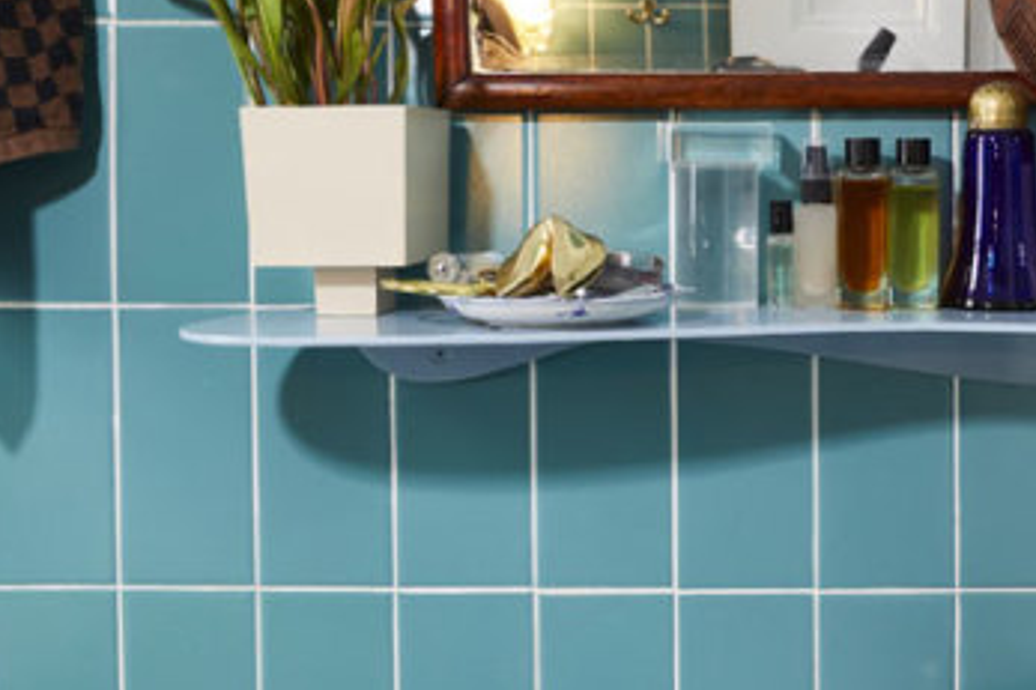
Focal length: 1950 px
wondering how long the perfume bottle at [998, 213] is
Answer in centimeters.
14.0 cm
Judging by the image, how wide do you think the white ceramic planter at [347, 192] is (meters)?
0.124 m
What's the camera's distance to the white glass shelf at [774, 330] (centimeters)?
117.1 cm
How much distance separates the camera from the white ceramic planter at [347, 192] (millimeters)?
1190 mm
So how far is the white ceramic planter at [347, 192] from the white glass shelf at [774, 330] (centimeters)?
27.3 cm
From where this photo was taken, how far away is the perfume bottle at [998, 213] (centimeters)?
121.9 cm
